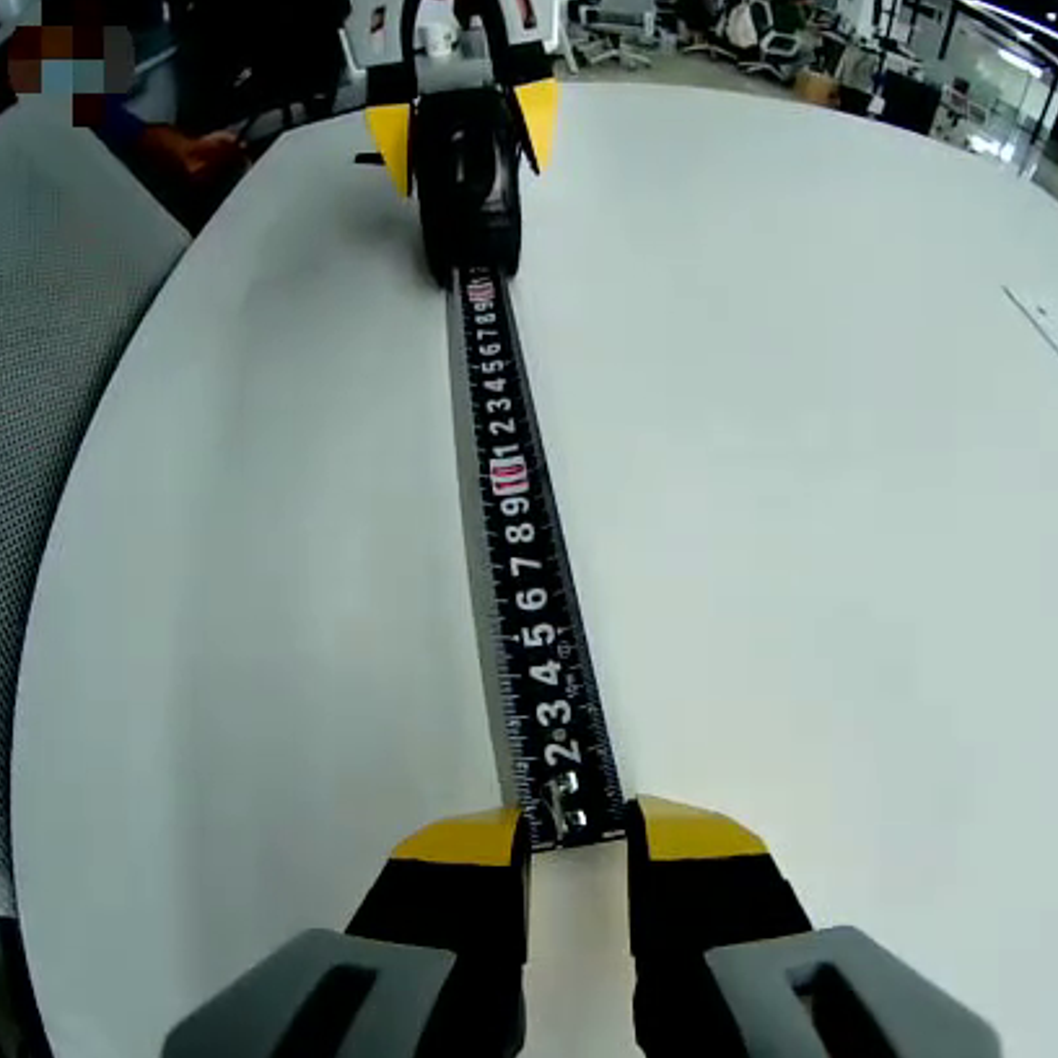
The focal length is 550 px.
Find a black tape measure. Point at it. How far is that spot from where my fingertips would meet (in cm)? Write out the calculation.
Where the fingertips would meet: at (579, 801), depth ~ 12.5 cm
Black tape measure: at (569, 781), depth ~ 11.7 cm
Forward = object depth - fingertip depth = 11.7 - 12.5 = -0.8 cm
Right of the fingertips ~ -0.3 cm
Down from the fingertips ~ -0.9 cm
Distance = sqrt(forward**2 + right**2 + down**2) = sqrt((-0.8)**2 + (-0.3)**2 + (-0.9)**2) = 1.2 cm
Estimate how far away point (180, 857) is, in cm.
11.3
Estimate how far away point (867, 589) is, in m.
0.156
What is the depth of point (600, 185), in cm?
29.0
